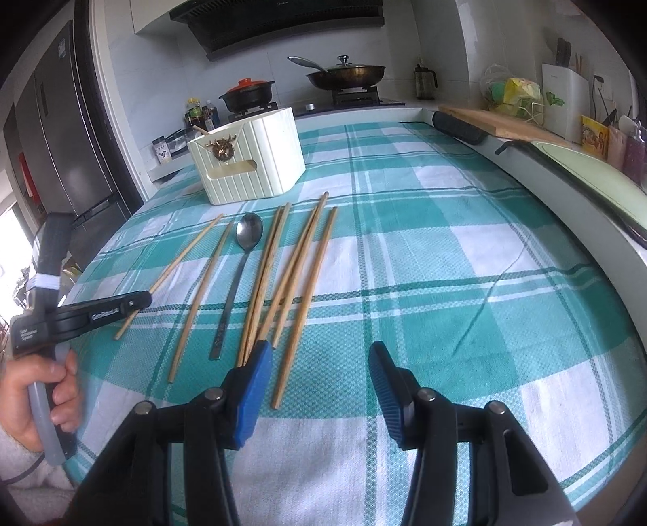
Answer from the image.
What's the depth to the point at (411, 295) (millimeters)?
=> 182
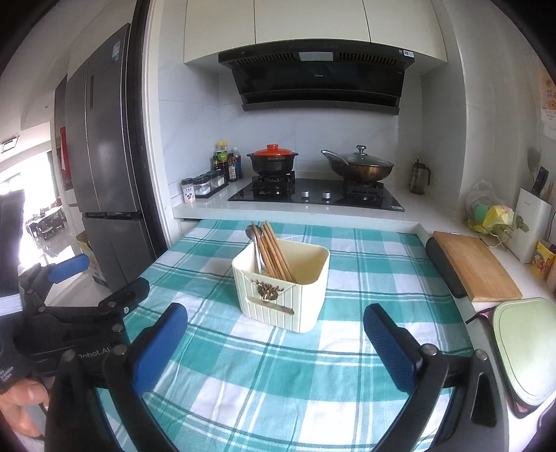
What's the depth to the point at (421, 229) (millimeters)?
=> 628
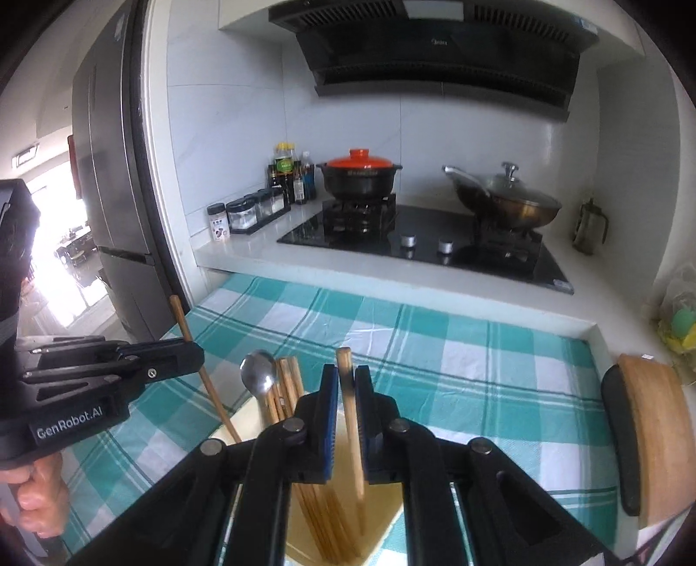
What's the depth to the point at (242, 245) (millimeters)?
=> 690
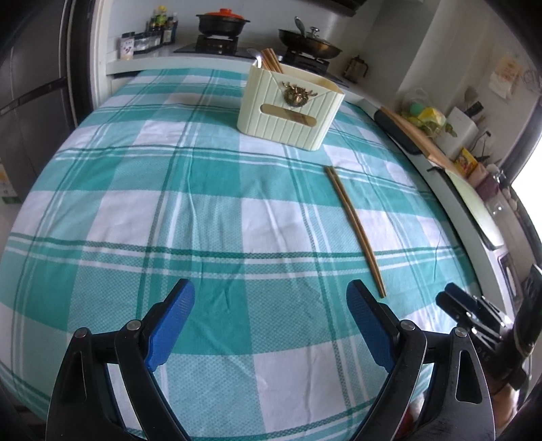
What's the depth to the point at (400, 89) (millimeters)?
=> 715
